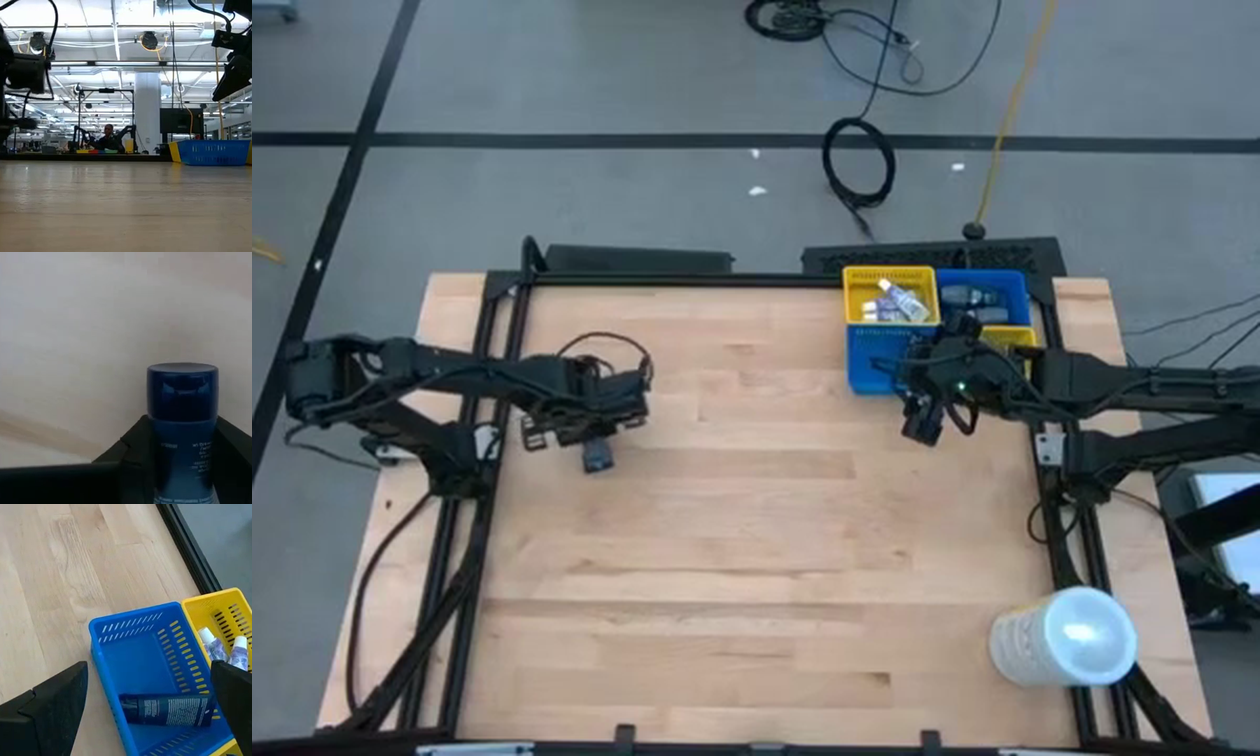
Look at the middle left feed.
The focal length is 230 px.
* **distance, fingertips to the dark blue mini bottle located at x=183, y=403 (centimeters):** 3.1
